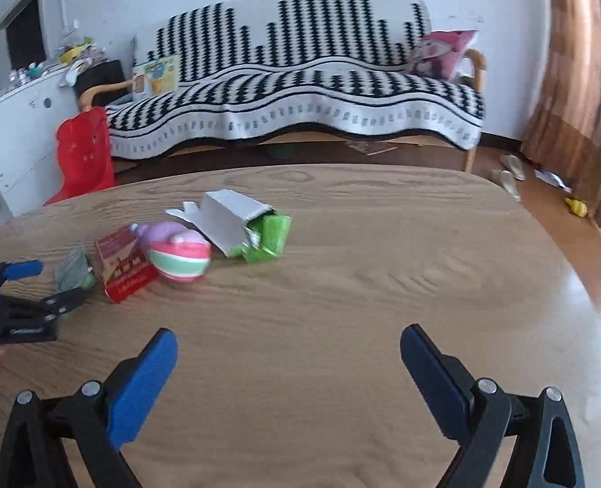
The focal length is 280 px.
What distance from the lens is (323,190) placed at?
1.073 feet

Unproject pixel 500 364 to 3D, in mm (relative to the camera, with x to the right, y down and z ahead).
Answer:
(152, 88, 152)

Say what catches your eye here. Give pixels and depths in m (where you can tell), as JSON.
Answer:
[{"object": "red bag", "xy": [82, 153], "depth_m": 0.818}, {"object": "round wooden table", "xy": [333, 319], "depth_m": 0.198}, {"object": "black-and-white striped sofa", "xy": [302, 95], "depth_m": 0.786}, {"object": "red packet", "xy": [125, 263], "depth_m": 0.219}, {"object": "white cabinet", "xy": [15, 127]}]

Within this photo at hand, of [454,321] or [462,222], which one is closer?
[454,321]

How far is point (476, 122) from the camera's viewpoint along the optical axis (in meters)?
0.767

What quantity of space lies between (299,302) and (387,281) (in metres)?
0.075

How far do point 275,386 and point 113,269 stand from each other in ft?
0.598

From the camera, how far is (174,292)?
0.224m

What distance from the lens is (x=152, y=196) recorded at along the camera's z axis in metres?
0.356

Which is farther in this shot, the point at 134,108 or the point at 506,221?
the point at 134,108

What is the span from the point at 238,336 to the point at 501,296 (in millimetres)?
229

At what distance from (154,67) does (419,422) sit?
1670 mm

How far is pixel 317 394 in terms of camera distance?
0.511ft

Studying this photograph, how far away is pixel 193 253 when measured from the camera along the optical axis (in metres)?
0.216

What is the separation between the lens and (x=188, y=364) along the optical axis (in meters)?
0.173

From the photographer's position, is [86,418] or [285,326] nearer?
[86,418]

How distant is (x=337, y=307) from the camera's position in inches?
8.08

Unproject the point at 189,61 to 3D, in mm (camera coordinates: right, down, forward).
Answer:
(-564, -958, 1113)
